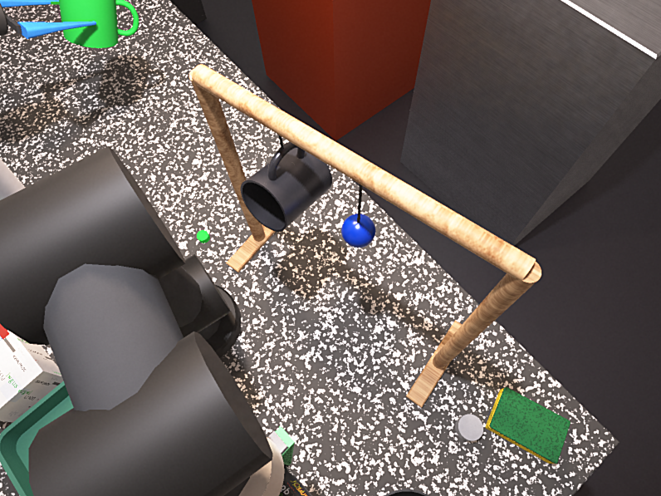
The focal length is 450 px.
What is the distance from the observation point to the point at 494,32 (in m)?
1.065

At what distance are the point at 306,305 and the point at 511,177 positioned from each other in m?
0.818

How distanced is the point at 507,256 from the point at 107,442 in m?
0.333

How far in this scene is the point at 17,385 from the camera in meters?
0.708

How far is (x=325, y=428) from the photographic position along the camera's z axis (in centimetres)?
73.7

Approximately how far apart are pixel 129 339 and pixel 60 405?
598 millimetres

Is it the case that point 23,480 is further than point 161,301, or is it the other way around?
point 23,480

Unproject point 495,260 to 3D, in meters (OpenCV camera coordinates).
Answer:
(0.146, 0.011, 0.401)

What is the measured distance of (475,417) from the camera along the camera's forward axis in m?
0.718

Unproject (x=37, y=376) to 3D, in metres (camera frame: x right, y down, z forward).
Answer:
(-0.464, 0.204, 0.716)

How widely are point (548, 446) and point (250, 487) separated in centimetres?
50.9

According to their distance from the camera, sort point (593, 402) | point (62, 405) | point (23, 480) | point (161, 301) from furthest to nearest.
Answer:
point (593, 402), point (62, 405), point (23, 480), point (161, 301)

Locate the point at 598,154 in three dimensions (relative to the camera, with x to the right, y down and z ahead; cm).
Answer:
(78.0, -27.0, 131.4)

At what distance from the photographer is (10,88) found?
1076 mm

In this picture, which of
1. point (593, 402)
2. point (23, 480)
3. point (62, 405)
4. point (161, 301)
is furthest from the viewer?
point (593, 402)

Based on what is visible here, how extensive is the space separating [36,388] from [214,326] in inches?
11.77

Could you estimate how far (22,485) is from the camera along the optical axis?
0.680 meters

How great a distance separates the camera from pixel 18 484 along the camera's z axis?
675 millimetres

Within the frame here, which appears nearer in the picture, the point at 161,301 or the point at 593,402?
the point at 161,301

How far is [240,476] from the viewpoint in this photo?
0.297 meters

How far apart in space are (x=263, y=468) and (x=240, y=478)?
0.371 feet

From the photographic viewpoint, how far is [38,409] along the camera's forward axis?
0.727m

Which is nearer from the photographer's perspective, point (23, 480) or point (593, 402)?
point (23, 480)
